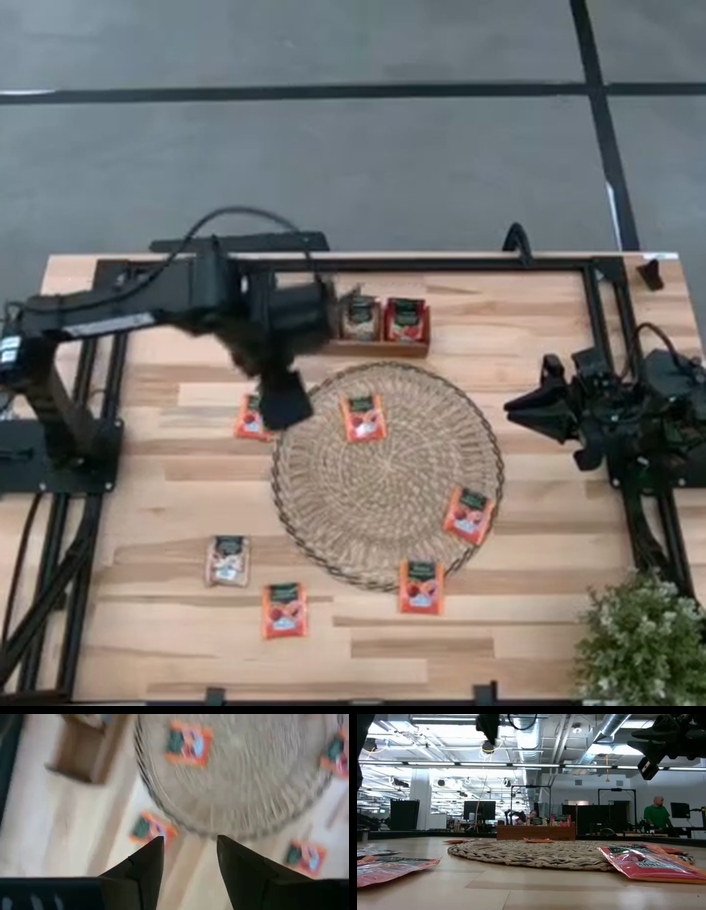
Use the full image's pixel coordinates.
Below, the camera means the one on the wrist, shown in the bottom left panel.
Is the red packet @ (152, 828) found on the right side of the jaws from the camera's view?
Nope.

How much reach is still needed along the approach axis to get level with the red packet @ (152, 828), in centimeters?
22.1 centimeters.

